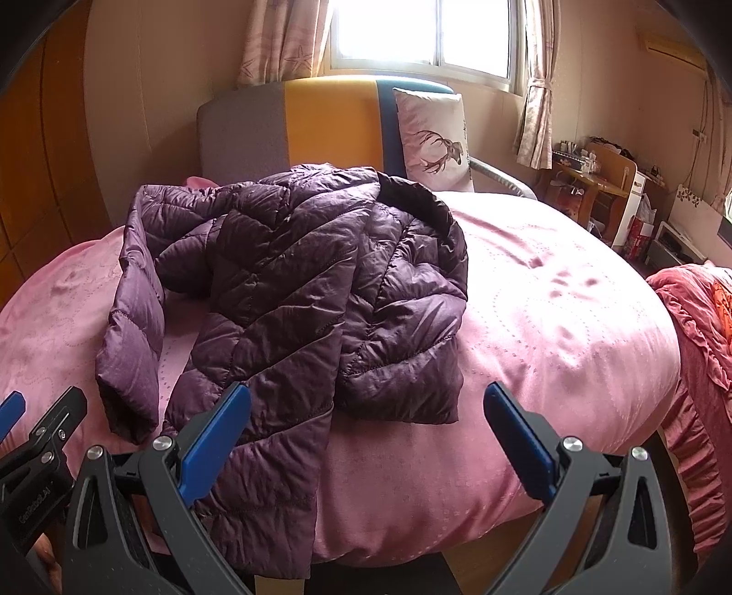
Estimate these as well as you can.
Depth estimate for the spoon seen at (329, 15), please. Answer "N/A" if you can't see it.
N/A

